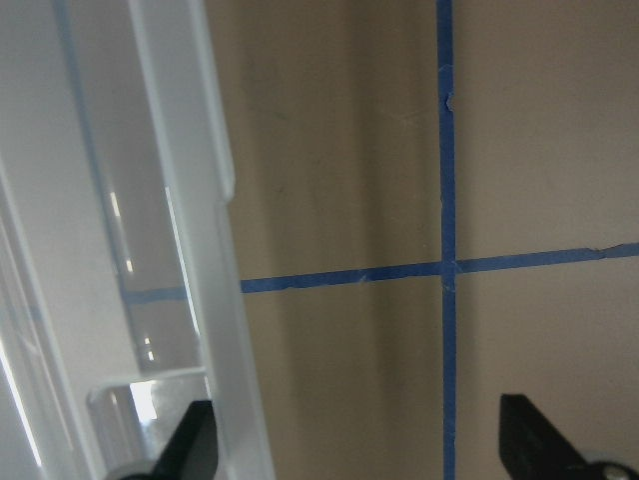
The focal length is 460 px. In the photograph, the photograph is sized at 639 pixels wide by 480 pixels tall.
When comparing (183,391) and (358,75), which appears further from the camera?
(183,391)

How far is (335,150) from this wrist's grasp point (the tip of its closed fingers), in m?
0.188

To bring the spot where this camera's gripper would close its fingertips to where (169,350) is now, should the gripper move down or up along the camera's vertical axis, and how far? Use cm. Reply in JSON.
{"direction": "down", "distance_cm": 2.3}

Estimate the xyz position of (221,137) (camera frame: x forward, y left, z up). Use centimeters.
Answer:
(30.1, 6.5, 6.6)

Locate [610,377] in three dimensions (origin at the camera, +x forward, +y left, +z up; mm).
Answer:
(365, -228, -108)

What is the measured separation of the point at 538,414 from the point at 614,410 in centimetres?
31.5

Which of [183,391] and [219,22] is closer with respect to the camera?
[219,22]

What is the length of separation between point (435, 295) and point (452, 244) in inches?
1.56

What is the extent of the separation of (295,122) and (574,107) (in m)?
0.186

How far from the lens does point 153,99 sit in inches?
11.54

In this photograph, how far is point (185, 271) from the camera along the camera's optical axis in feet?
1.061

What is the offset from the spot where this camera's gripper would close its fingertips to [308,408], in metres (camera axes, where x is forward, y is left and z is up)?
(0.197, 0.022, -0.072)

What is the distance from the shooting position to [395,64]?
296 mm

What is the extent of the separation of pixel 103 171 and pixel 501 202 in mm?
269

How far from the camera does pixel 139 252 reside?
0.318m

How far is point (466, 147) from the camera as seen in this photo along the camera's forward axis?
1.023 ft

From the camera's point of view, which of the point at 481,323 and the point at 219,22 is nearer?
the point at 219,22

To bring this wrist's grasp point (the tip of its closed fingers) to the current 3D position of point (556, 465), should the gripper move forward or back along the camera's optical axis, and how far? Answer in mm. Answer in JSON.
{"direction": "back", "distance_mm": 50}

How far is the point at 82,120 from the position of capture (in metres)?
0.294

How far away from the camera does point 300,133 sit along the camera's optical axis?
0.997ft

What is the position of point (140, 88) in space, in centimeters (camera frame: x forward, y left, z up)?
(29.1, 11.4, 9.5)

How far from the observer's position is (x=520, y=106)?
307 millimetres

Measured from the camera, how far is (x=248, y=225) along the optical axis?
318 millimetres

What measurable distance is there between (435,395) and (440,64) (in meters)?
0.242

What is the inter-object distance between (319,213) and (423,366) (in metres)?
0.144
